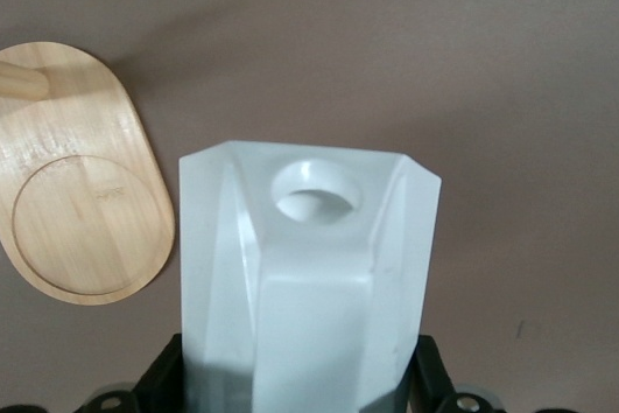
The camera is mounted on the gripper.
Between the cup and the shallow circular groove, the one lying at greater depth is the shallow circular groove.
Width-wise, the shallow circular groove comes in at 11.3 cm.
The actual distance between the cup at pixel [308, 310] and the shallow circular groove at pixel [91, 223] is close to 33.1 cm.
